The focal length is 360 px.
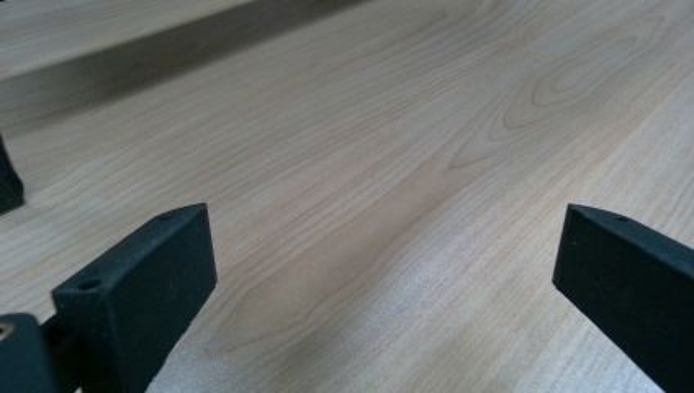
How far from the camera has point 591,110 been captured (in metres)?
0.272

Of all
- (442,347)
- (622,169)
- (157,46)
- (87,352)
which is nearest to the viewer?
(87,352)

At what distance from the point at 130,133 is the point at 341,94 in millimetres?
160

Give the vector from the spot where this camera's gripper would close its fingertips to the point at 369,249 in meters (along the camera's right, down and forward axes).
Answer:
(0.003, 0.022, 0.084)

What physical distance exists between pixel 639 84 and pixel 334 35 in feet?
0.885

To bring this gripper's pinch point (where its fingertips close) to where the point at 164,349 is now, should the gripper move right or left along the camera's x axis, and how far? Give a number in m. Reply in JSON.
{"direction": "left", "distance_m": 0.047}

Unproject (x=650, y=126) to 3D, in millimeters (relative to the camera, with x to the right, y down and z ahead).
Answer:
(223, -52, 259)

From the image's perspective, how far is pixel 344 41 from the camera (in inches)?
13.38

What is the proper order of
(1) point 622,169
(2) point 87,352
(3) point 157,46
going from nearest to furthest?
(2) point 87,352, (1) point 622,169, (3) point 157,46

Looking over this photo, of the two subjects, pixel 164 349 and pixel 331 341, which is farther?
pixel 331 341

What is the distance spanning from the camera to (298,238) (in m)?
0.202

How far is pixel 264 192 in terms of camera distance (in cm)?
22.3

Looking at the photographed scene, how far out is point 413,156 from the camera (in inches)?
9.55

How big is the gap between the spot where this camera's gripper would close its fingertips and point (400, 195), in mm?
111

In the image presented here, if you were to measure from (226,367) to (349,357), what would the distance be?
2.17 inches

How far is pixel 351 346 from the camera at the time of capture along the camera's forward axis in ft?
0.540

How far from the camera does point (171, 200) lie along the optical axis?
218mm

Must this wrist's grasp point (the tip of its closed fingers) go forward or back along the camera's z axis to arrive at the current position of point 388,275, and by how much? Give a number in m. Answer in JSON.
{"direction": "forward", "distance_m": 0.074}

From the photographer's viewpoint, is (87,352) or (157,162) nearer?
(87,352)

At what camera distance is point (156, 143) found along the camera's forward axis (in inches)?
9.87

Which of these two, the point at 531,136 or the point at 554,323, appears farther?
the point at 531,136

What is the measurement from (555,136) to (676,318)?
0.723ft

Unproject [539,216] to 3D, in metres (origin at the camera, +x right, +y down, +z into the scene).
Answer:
(0.114, 0.012, 0.210)

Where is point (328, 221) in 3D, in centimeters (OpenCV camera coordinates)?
(-1.1, 1.5, 20.9)

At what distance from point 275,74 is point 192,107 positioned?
0.245 feet

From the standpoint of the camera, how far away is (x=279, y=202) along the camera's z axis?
8.57 inches

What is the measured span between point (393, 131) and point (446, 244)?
9.7 centimetres
